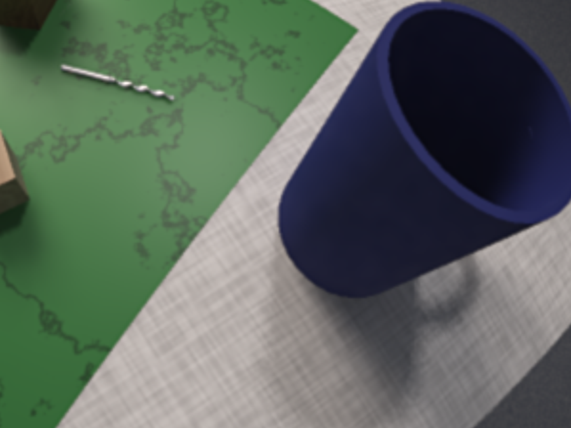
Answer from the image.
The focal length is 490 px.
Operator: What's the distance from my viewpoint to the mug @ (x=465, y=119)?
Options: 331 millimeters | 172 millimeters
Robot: 172 millimeters
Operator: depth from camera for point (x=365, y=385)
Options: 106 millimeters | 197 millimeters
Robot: 197 millimeters
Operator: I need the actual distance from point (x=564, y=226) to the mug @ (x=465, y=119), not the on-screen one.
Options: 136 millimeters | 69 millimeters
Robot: 136 millimeters
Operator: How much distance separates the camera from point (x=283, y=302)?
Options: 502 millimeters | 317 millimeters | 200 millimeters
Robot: 200 millimeters
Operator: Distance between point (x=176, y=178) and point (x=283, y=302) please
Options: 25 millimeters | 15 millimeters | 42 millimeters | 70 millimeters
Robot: 70 millimeters
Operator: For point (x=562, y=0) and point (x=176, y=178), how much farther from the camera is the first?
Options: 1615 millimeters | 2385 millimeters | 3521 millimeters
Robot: 1615 millimeters
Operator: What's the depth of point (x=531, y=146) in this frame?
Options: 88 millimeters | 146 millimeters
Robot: 146 millimeters
